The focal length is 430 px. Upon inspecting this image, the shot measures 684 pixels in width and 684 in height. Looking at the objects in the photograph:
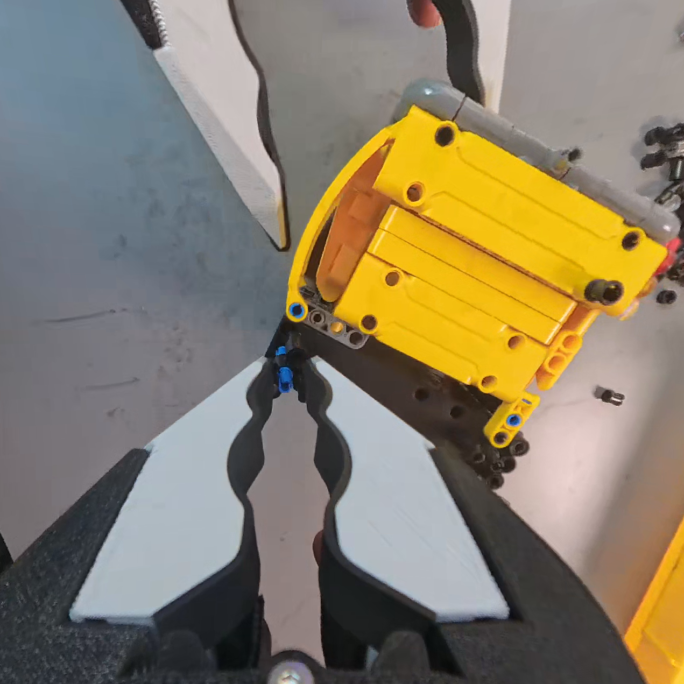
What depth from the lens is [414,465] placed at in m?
0.089

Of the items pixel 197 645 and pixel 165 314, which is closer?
pixel 197 645

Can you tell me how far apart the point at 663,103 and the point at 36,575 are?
0.308 meters

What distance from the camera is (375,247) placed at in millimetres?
142

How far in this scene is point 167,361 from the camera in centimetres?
22.2

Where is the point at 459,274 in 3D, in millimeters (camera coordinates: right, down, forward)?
(36, -19, 148)

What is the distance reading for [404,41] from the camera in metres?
0.224

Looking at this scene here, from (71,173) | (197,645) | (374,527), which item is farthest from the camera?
(71,173)

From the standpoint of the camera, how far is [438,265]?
0.481 feet

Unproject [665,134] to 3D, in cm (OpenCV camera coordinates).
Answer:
(15.1, -9.4, 24.3)

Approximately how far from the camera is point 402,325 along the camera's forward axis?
15.0 cm

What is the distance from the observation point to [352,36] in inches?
8.68

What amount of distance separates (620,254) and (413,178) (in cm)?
6.7

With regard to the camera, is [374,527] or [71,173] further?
[71,173]

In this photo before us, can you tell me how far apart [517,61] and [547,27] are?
0.058ft

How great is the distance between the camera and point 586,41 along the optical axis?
9.29 inches

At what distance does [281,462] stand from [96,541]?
6.96 inches

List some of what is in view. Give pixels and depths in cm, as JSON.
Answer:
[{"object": "blue pin", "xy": [284, 373], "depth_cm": 14.3}, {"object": "model", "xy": [478, 251], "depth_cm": 14.7}, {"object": "grey tube", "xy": [562, 162], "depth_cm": 14.1}]
